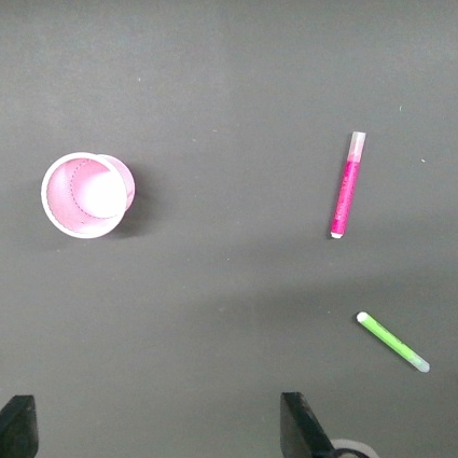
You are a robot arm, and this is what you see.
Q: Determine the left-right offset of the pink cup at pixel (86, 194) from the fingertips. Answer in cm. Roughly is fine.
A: 12 cm left
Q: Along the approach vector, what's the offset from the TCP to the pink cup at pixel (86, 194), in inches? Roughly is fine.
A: About 15 in
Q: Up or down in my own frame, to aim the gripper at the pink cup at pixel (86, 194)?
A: Up
